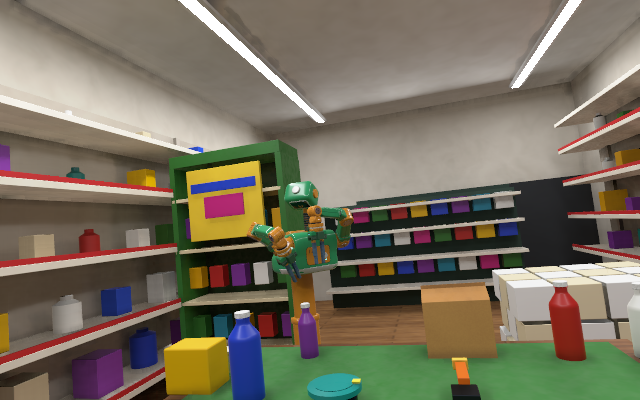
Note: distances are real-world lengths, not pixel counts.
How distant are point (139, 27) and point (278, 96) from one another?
87.29 inches

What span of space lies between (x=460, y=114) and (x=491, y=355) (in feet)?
18.451

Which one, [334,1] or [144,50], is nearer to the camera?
[334,1]

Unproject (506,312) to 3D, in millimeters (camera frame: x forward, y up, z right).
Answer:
(3009, -900, 1492)

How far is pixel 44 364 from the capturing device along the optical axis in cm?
251.2

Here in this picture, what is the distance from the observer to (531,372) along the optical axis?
1.187m

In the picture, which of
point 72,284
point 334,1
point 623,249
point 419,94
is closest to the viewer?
point 72,284

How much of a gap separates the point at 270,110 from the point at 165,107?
1845mm

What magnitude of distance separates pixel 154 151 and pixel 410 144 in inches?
173.28

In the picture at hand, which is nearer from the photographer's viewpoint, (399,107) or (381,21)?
(381,21)

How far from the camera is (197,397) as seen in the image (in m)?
1.259

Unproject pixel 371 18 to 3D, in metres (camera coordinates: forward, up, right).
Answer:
(3.478, 1.678, 0.476)

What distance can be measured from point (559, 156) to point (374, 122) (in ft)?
9.750

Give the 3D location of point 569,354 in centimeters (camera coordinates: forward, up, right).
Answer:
(124.4, -51.1, 82.5)

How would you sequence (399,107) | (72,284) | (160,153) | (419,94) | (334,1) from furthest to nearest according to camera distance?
(399,107), (419,94), (160,153), (334,1), (72,284)

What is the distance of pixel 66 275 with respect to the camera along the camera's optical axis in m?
2.738

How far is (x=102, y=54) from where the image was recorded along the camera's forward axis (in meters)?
3.478

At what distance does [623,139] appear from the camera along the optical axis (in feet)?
14.157

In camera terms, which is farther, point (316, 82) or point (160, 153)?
point (316, 82)

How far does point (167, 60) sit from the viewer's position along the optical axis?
3.876 metres

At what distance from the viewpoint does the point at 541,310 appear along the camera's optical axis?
241.1 centimetres

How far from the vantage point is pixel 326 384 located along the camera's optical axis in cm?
109.0

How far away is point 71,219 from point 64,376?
1.110 meters
